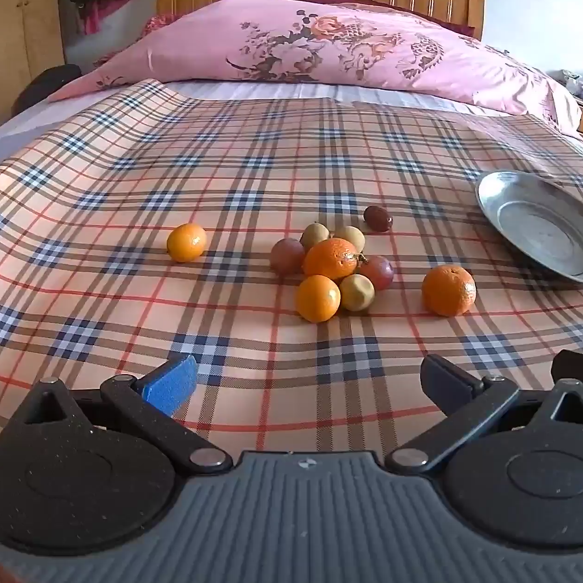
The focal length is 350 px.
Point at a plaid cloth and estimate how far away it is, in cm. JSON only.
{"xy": [70, 288], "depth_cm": 25.3}
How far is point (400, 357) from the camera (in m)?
0.208
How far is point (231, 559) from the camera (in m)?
0.036
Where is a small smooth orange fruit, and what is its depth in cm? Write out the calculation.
Location: (186, 240)
Endpoints: (167, 252), (206, 233)
Apparent size = √((206 − 167)² + (252 − 233)²) = 43 px
True size ≈ 3.7 cm
Distance from the camera = focal length × true size / apparent size = 350 × 3.7 / 43 = 30.1 cm
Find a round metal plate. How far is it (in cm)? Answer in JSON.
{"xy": [550, 225], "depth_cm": 36.1}
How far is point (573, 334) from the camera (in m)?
0.214
